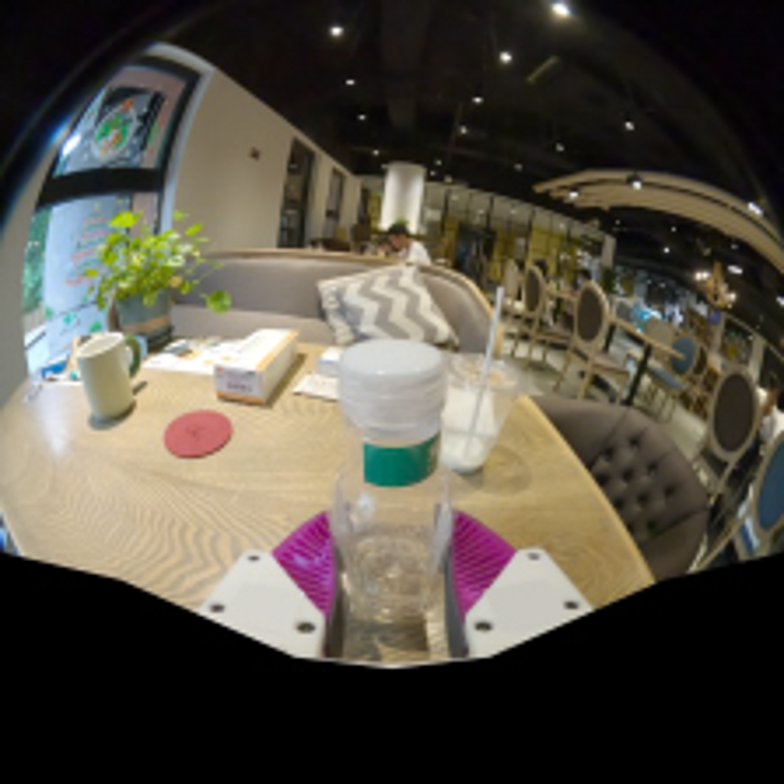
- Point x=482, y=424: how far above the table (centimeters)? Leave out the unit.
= 6.2
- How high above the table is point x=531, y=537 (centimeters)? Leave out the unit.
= 0.0
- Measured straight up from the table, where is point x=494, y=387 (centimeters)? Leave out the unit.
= 10.2
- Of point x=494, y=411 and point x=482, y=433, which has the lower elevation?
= point x=482, y=433
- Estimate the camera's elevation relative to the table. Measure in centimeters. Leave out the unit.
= 21.3
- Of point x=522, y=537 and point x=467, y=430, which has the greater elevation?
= point x=467, y=430
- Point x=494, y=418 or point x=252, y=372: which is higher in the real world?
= point x=494, y=418
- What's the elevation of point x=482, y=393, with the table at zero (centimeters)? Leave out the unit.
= 9.6
